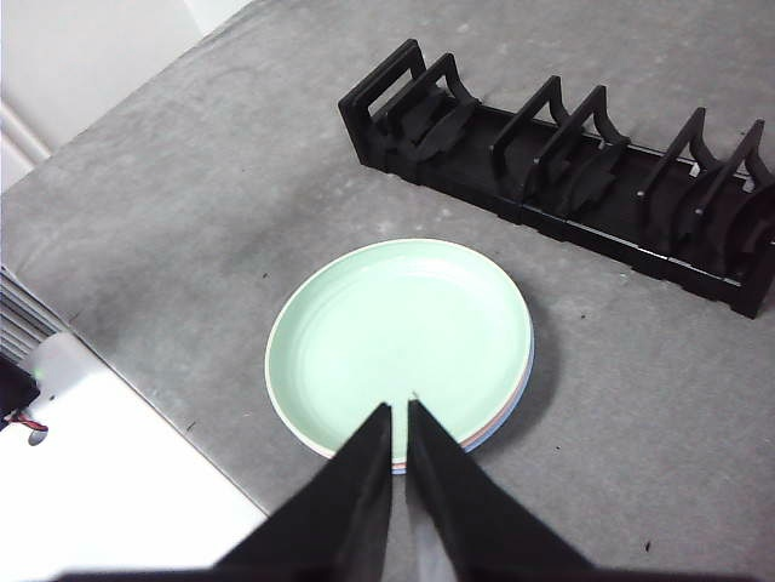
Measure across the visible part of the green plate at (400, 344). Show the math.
True size ≈ 20.5 cm
Opposite edges: (268, 397), (528, 312)
Apparent size = √((528 − 268)² + (397 − 312)²) = 274 px
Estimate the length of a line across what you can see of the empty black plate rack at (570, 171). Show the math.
True size ≈ 13.0 cm
Opposite edges: (540, 231), (598, 84)
Apparent size = √((598 − 540)² + (231 − 84)²) = 158 px
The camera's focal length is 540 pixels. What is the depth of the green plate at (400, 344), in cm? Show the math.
Depth = focal length × true size ÷ apparent size = 540 × 20.5 ÷ 274 = 40.4 cm
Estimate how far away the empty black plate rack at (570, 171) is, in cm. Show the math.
Depth = focal length × true size ÷ apparent size = 540 × 13.0 ÷ 158 = 44.4 cm
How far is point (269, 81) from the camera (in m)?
0.761
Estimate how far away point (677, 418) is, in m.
0.361
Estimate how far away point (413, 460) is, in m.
0.103
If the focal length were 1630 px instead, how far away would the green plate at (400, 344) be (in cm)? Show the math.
Depth = focal length × true size ÷ apparent size = 1630 × 20.5 ÷ 274 = 122.0 cm
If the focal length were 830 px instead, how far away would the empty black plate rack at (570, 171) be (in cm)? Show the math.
Depth = focal length × true size ÷ apparent size = 830 × 13.0 ÷ 158 = 68.3 cm
